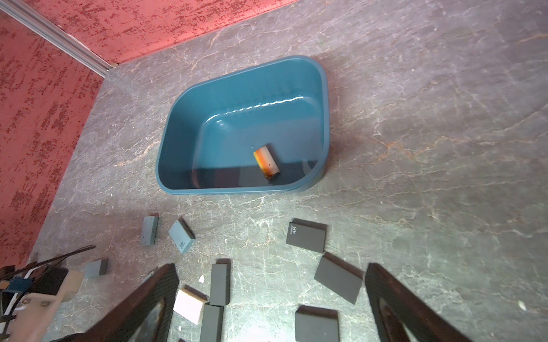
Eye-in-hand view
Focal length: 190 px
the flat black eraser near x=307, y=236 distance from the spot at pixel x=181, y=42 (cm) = 57
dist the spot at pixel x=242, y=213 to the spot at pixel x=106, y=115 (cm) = 51
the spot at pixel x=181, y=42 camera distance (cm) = 52
